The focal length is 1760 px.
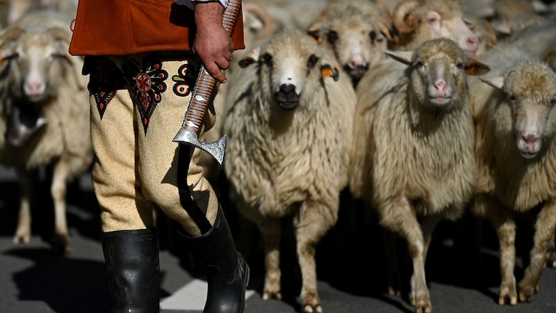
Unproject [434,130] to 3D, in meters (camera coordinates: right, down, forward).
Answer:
(0.97, -0.16, 10.97)

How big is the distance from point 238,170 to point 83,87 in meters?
3.81

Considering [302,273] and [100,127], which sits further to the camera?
[302,273]

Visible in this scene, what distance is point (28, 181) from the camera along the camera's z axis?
15.0 metres

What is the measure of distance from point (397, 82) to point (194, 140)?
17.0ft

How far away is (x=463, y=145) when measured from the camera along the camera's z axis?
1109 centimetres

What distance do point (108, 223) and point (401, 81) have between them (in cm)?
440

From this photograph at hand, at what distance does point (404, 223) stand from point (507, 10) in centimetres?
907

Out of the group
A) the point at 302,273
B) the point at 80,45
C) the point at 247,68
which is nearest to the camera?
the point at 80,45

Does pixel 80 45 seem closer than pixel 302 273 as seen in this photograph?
Yes

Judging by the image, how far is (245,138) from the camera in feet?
37.8

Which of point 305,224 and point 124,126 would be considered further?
point 305,224

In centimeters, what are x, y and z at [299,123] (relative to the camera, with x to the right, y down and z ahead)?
(14, -21, 1120)

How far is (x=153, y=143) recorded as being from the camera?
22.9 ft

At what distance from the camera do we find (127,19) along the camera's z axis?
6914 millimetres

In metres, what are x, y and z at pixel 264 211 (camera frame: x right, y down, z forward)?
(-0.09, 0.35, 11.25)

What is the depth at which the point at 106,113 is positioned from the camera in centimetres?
733

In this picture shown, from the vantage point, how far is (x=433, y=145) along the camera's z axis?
10945 mm

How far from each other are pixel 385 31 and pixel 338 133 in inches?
114

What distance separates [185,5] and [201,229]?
3.16 feet

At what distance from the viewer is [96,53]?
710 cm

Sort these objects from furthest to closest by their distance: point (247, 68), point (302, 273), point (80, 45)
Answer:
point (247, 68) > point (302, 273) > point (80, 45)

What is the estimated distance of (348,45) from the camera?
13.5 m
